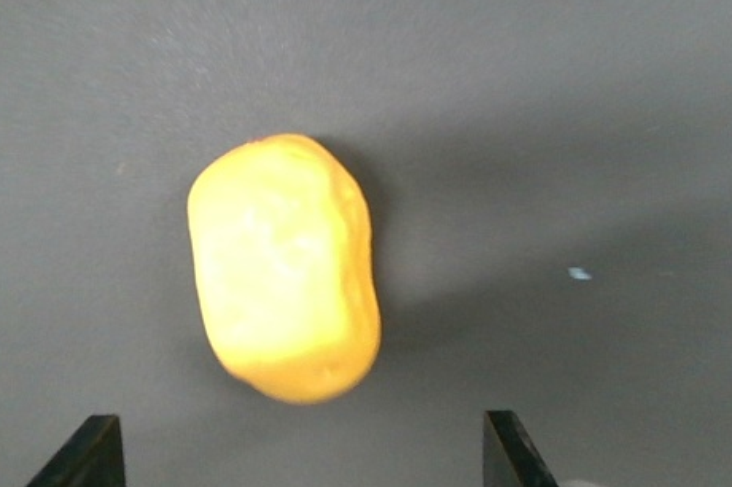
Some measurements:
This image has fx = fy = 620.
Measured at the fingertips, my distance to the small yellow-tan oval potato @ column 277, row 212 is 0.07m.
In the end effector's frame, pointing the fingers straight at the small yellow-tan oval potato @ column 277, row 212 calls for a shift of 0.01m left and 0.06m up.
